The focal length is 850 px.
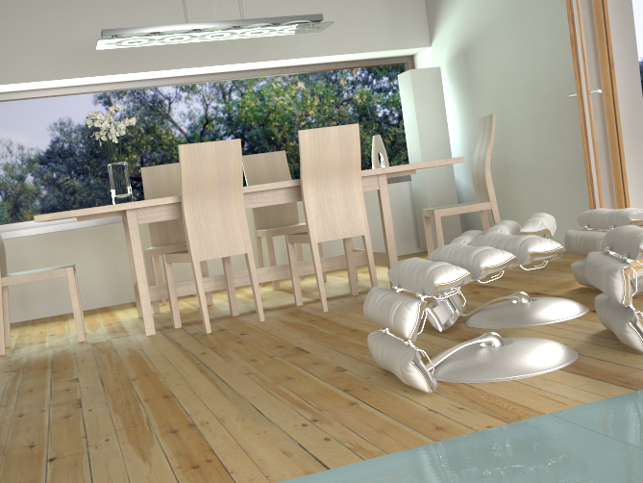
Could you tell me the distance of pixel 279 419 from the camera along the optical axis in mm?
2643

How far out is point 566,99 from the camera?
5.74 meters

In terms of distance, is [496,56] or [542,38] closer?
[542,38]

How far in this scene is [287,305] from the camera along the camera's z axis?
17.3ft

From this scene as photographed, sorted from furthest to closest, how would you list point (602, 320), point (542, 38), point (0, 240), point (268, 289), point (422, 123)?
point (422, 123) → point (268, 289) → point (542, 38) → point (0, 240) → point (602, 320)

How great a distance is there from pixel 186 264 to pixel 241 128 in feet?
4.44

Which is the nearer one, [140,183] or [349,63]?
[140,183]

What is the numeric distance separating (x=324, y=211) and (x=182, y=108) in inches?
117

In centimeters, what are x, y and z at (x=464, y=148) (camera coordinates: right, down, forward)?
(122, -79, 725)

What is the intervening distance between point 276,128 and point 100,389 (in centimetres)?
441

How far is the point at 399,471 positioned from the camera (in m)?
2.00

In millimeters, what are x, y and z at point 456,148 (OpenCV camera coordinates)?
(1172, -807, 7395)

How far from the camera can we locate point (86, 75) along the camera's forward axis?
669 centimetres

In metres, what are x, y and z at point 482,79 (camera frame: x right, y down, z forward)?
(1.29, -1.29, 6.77)

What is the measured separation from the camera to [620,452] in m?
1.91

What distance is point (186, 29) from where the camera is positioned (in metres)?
5.30

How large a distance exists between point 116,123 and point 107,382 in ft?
7.16

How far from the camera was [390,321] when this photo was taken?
8.92 ft

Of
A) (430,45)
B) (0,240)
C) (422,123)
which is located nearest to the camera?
(0,240)

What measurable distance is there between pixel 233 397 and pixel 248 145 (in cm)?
472

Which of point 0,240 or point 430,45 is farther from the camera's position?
point 430,45

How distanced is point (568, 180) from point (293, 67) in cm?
285

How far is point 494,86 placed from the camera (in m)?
6.62
